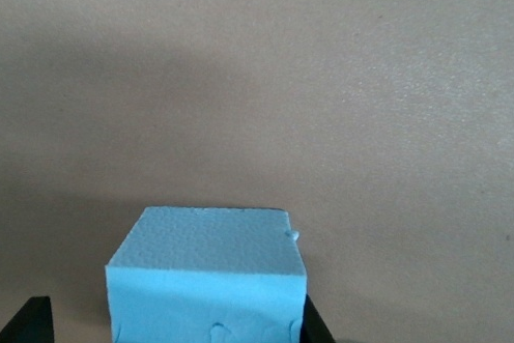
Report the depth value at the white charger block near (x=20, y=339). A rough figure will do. no white charger block visible
I'm aiming for the blue block near (x=204, y=314): left or right from here? right
